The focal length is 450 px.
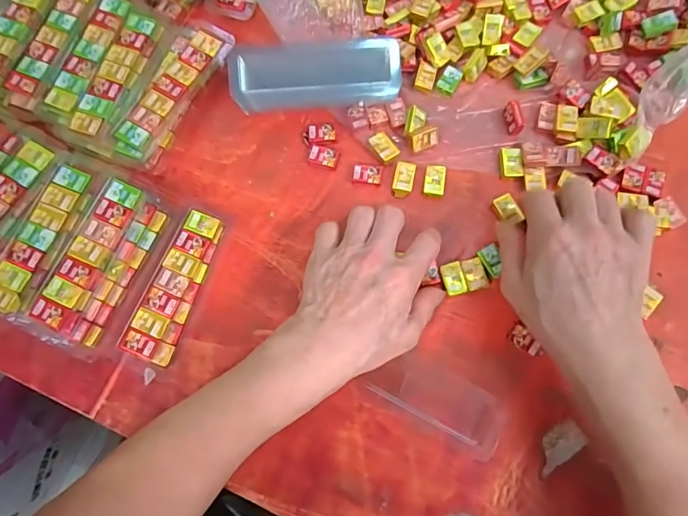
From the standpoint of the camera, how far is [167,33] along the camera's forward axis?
40.4 cm

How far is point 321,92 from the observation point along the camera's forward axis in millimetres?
387

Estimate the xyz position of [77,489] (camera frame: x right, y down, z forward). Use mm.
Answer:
(-160, 139, 270)

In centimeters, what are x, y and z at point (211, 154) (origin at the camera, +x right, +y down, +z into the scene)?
(-11.7, -9.2, 39.8)

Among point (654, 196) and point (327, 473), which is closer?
point (327, 473)

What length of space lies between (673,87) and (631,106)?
0.031 m

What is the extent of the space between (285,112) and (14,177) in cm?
22.5

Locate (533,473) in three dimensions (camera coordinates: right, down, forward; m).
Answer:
(0.138, 0.158, 0.329)

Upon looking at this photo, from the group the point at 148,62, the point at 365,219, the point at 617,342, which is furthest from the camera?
the point at 148,62

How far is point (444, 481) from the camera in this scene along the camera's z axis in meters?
0.327

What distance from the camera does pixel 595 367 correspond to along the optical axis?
0.878 ft

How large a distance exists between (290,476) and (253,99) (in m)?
0.303

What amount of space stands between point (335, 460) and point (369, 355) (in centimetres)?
10.0

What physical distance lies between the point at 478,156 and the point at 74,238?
1.107 ft

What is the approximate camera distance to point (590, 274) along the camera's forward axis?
27.7 centimetres

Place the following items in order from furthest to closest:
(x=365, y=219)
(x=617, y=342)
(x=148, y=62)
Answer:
(x=148, y=62)
(x=365, y=219)
(x=617, y=342)

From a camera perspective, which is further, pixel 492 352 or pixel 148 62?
pixel 148 62

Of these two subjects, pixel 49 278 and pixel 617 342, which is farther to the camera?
pixel 49 278

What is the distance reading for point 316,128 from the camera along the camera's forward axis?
1.289 ft

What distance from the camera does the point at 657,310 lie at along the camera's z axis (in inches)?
13.97

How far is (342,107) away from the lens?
398mm

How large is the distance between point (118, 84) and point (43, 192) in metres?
0.108

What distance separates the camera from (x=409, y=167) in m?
0.382
